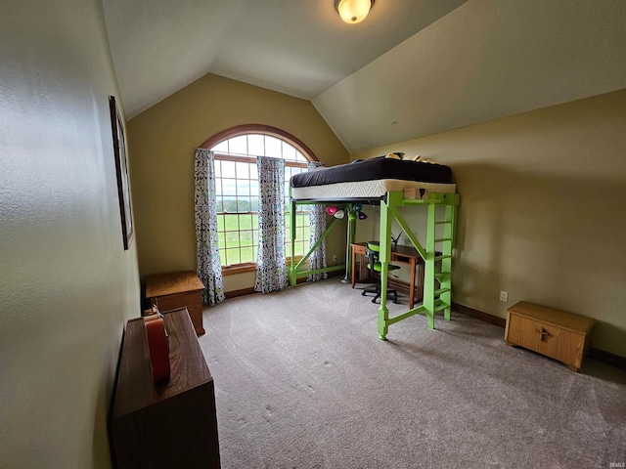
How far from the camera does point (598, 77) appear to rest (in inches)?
81.9

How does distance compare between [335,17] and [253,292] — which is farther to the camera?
[253,292]

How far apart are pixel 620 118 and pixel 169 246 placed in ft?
15.2

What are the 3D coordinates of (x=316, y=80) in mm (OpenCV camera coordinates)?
(47, -2099, 3457)

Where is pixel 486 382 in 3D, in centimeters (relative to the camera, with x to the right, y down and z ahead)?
(137, 117, 200)

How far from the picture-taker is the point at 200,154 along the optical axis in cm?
325

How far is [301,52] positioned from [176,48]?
4.34 feet

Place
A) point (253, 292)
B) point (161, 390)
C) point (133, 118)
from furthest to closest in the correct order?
point (253, 292), point (133, 118), point (161, 390)

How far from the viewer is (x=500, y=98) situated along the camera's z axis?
2596 mm

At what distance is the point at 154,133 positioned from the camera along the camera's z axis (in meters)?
3.01

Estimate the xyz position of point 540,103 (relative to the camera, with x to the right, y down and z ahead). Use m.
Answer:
(2.20, -1.27, 2.46)

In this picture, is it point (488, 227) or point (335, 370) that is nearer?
point (335, 370)

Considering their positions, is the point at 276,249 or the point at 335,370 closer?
the point at 335,370

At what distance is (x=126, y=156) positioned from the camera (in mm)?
2195

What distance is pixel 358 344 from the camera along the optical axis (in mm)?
2525

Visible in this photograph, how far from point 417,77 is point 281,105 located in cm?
197

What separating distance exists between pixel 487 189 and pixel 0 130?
3.59 meters

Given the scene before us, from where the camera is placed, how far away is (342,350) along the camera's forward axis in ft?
7.97

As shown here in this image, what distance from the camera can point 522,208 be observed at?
106 inches

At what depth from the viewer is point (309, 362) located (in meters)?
2.25

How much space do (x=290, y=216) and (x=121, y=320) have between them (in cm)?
312

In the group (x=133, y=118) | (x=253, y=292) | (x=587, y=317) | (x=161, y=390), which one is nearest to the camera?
(x=161, y=390)

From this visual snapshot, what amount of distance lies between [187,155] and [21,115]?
3.17m
